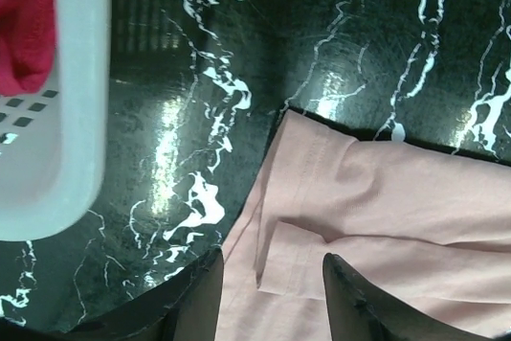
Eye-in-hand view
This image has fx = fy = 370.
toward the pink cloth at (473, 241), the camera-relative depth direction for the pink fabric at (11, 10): farther
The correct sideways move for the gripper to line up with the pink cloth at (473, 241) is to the right.
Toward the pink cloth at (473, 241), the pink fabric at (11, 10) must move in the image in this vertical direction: down.
